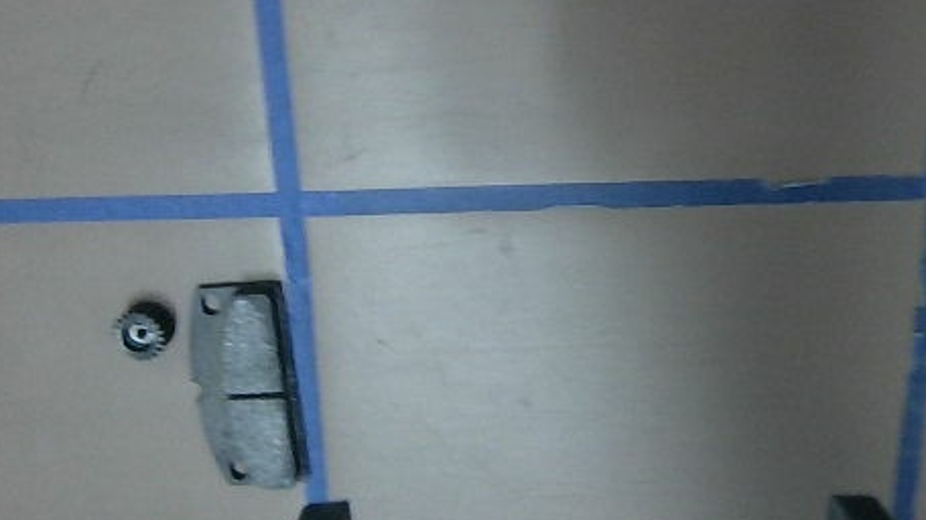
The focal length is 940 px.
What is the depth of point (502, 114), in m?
0.343
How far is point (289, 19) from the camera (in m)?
0.337
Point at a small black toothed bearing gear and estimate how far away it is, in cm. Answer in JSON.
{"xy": [145, 328], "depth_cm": 36.7}
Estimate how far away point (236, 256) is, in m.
0.366
